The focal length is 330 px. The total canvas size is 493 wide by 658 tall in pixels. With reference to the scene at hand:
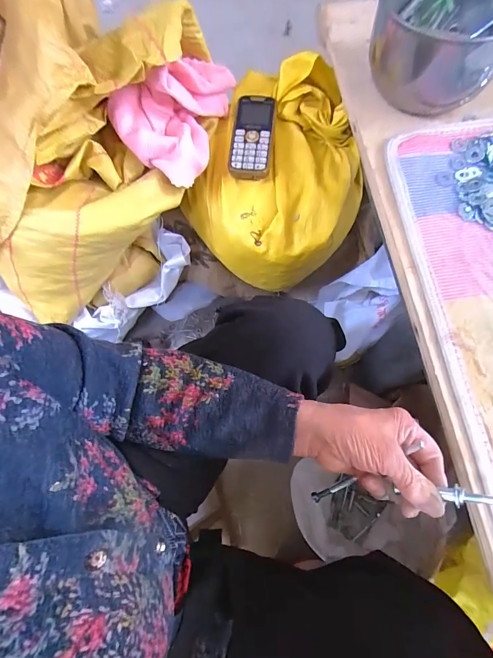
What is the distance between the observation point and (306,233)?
480 mm

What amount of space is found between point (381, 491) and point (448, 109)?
45.8 centimetres

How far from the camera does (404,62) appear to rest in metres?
0.401

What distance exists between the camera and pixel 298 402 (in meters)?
0.283

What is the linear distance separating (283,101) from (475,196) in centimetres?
31.3

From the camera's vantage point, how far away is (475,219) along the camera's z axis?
0.360 meters

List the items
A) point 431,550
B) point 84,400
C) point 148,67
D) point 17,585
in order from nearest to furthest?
point 17,585 → point 84,400 → point 148,67 → point 431,550

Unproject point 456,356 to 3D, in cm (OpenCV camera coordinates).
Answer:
(20.6, 2.8, 30.4)

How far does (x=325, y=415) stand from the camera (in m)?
0.277

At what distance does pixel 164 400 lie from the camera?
312 mm

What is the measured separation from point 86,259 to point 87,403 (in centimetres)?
26.7

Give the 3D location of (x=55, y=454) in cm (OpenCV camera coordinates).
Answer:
(-12.6, 8.5, 22.0)

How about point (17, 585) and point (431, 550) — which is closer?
point (17, 585)

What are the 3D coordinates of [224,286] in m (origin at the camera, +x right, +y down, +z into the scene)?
(-0.038, -0.075, 0.627)

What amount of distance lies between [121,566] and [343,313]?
1.763 feet

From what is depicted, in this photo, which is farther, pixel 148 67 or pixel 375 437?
pixel 148 67

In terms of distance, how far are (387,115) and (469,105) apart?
0.340 feet

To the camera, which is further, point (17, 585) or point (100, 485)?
point (100, 485)

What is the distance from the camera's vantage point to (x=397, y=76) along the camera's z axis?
1.361 feet

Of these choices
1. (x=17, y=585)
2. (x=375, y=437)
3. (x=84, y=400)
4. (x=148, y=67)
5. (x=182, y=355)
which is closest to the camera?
(x=17, y=585)

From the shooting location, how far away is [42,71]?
36.5 centimetres

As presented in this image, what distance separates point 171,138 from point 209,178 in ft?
0.272

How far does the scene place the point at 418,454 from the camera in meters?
0.272
